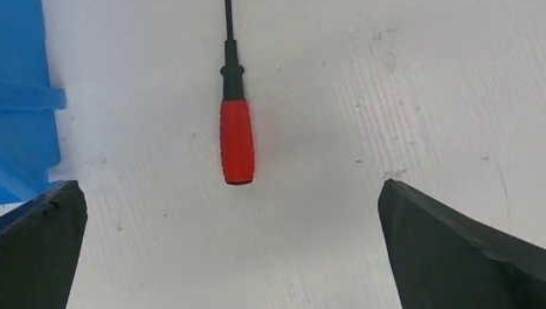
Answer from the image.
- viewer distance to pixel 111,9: 35.7 cm
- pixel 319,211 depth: 35.7 cm
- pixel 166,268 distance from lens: 36.9 cm
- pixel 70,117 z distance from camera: 36.5 cm
